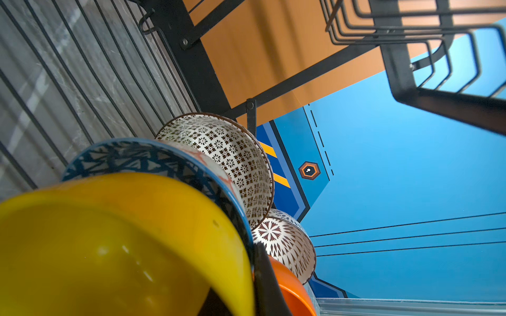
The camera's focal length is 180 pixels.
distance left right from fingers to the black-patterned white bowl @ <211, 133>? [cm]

Taken left-right from the claw, the black-patterned white bowl @ <211, 133> is located 4.0 centimeters to the left.

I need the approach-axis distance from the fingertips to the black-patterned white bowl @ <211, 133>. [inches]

Ignoring sideways offset, the black-patterned white bowl @ <211, 133> is ahead of the fingertips along the gripper's axis by 4.6 inches.

